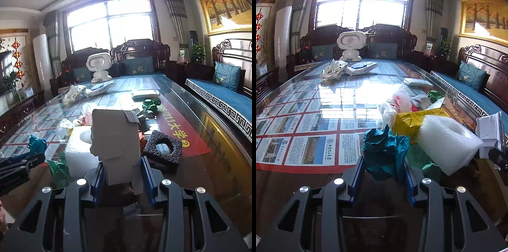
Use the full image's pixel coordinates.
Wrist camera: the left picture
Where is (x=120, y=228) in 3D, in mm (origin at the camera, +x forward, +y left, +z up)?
(110, 7, -131)

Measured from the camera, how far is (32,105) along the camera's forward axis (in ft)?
4.627

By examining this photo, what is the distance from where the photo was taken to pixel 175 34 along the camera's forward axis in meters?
1.623

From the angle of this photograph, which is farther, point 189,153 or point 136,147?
point 189,153

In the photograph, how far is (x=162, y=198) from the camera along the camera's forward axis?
0.205ft

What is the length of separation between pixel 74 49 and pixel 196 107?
266.9 centimetres

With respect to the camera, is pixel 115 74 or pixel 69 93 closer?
pixel 69 93

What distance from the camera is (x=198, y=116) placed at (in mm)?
332

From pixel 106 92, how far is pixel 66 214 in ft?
2.210

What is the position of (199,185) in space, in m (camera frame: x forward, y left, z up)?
(0.147, -0.119, -0.093)

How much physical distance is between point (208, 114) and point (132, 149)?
0.362 m

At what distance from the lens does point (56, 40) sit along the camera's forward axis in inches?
68.02

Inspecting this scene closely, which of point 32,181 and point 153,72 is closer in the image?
point 32,181

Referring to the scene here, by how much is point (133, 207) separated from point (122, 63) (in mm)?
2159

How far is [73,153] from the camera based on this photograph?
13.8 cm

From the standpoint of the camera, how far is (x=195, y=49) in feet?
4.611

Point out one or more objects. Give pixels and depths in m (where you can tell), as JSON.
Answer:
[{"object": "green crumple", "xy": [151, 104], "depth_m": 0.368}, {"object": "wooden sofa", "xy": [239, 101]}, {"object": "grey cardboard box", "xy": [116, 139], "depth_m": 0.107}, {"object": "white packet", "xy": [145, 95], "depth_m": 0.500}]

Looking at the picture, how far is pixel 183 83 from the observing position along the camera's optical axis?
4.645 feet
